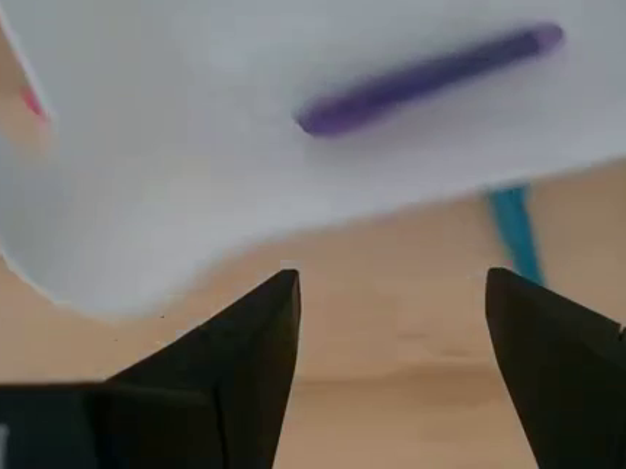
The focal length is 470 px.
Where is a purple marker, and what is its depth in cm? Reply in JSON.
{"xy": [342, 112], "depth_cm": 16.6}
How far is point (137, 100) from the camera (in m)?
0.164
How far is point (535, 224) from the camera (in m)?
0.185
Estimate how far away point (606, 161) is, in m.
0.175
